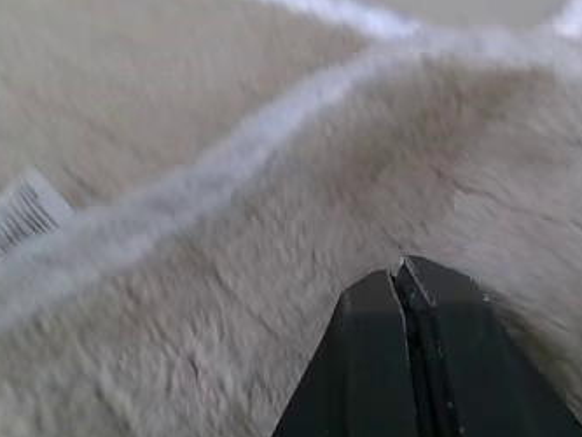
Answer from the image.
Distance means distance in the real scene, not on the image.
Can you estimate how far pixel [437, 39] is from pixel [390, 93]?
1.5 cm
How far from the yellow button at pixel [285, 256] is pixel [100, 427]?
I can't find the yellow button in this picture.
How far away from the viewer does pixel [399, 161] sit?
10.7 cm
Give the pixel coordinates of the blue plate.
There isn't a blue plate in this view.
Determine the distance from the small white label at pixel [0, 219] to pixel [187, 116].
3.7 cm
